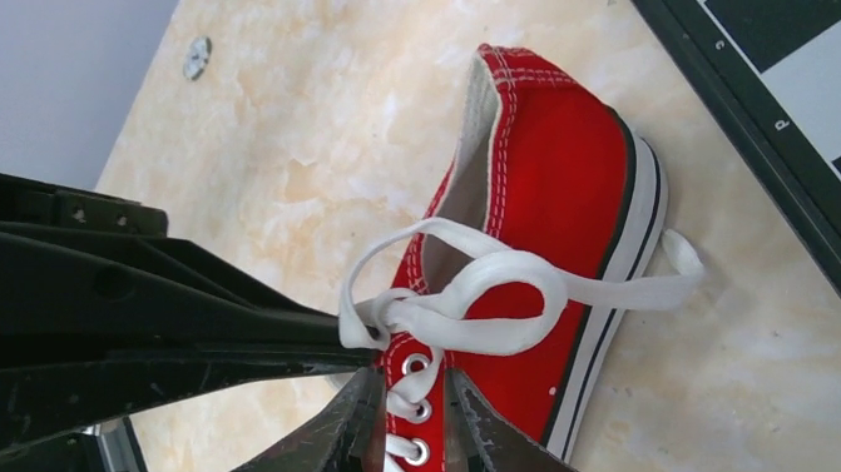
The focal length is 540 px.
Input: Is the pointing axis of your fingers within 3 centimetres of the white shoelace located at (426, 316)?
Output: yes
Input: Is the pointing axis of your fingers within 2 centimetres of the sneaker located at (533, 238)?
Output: no
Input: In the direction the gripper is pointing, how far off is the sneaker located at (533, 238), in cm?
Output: It's 4.2 centimetres.
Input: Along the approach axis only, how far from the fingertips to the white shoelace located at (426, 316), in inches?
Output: Still 0.4 inches.
